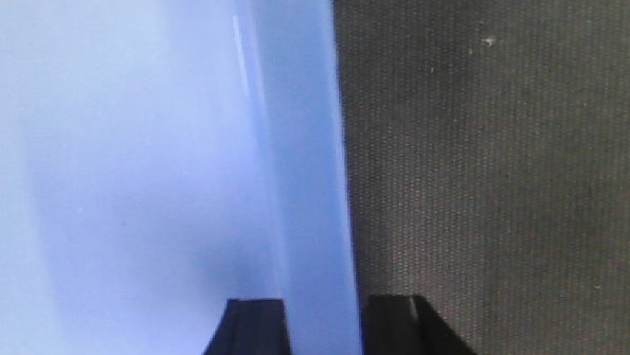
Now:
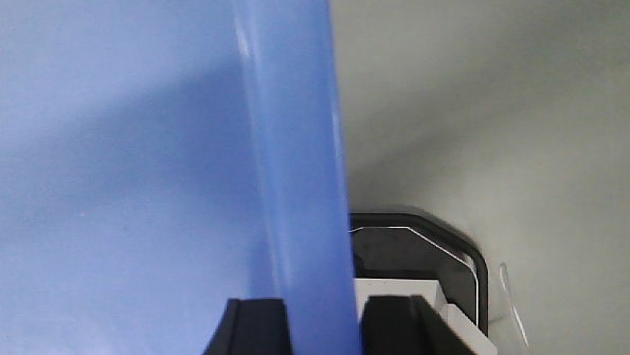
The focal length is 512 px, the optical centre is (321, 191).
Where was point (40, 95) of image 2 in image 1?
[34, 84]
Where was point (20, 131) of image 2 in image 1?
[14, 121]
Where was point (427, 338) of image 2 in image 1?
on the gripper
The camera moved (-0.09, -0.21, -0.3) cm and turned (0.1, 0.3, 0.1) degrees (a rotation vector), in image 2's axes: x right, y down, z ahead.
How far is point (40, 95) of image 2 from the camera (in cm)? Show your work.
Same point in image 1: (34, 84)
Lens distortion: small
Corrected for the turn = (34, 84) rotated by (-0.1, -0.3, -0.1) degrees = (30, 85)
Disparity in x = 30 - 40 = -10 px
Pixels from centre = 30 - 321 = -291 px
Depth = (focal length * move right - pixels from centre * move ahead) / disparity = (512 * (-0.09) - (-291) * (-0.3)) / (-10) = (-46.08 - 87.3) / (-10) = -133.38 / (-10) = 13.3 cm
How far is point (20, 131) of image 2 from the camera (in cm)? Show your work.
Same point in image 1: (14, 121)
Lens distortion: small
Corrected for the turn = (14, 121) rotated by (-0.1, -0.3, -0.1) degrees = (10, 122)
Disparity in x = 10 - 20 = -10 px
Pixels from centre = 10 - 321 = -311 px
Depth = (focal length * move right - pixels from centre * move ahead) / disparity = (512 * (-0.09) - (-311) * (-0.3)) / (-10) = (-46.08 - 93.3) / (-10) = -139.38 / (-10) = 13.9 cm
